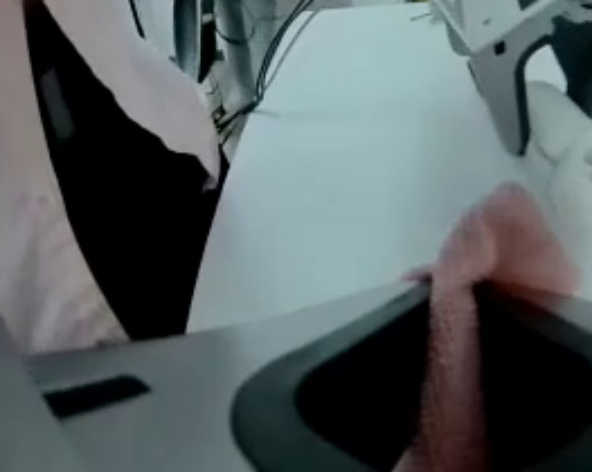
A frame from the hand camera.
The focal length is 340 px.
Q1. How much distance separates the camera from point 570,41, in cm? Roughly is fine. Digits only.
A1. 14

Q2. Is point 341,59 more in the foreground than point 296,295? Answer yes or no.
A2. No.

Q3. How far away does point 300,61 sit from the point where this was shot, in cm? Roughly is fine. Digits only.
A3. 38

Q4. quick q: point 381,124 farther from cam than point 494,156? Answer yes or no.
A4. Yes.

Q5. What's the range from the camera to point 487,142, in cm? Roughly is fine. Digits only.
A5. 21

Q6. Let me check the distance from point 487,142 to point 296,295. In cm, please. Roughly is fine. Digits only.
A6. 17

